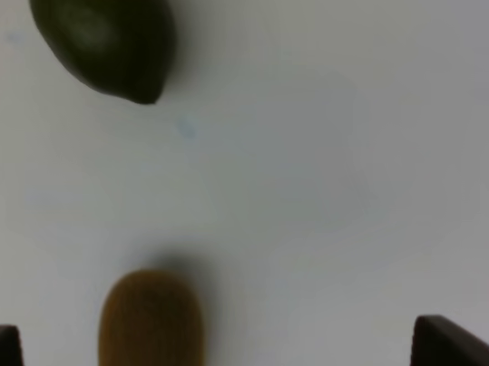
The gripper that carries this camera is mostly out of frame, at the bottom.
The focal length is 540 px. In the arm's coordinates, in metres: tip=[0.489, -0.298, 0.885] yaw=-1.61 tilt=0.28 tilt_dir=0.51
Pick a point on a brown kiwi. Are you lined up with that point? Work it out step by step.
Brown kiwi: pixel (151, 347)
Going straight down, the gripper lands at: (252, 218)
Error right in the picture ~ -0.046 m
Error up in the picture ~ -0.055 m
Picture right, in the arm's axes = (cos(yaw), sin(yaw)) = (cos(-1.61), sin(-1.61)) = (-0.039, -0.999)
Picture up, in the arm's axes = (-sin(yaw), cos(yaw)) = (0.999, -0.039)
Move = error right * picture right + error up * picture up = -0.046 * (-0.039, -0.999) + (-0.055) * (0.999, -0.039) = (-0.053, 0.048) m
Target = tip + move = (0.489, -0.298) + (-0.053, 0.048) = (0.436, -0.250) m
Length of the move = sqrt((-0.053)**2 + 0.048**2) = 0.072 m
Lined up (within 0.02 m)? 0.072 >= 0.02, so no
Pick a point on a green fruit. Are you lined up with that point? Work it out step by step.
Green fruit: pixel (111, 36)
Going straight down, the gripper lands at: (252, 218)
Error right in the picture ~ -0.056 m
Error up in the picture ~ 0.085 m
Picture right, in the arm's axes = (cos(yaw), sin(yaw)) = (cos(-1.61), sin(-1.61)) = (-0.039, -0.999)
Picture up, in the arm's axes = (-sin(yaw), cos(yaw)) = (0.999, -0.039)
Move = error right * picture right + error up * picture up = -0.056 * (-0.039, -0.999) + 0.085 * (0.999, -0.039) = (0.087, 0.053) m
Target = tip + move = (0.489, -0.298) + (0.087, 0.053) = (0.576, -0.245) m
Length of the move = sqrt(0.087**2 + 0.053**2) = 0.102 m
Lined up (within 0.02 m)? 0.102 >= 0.02, so no
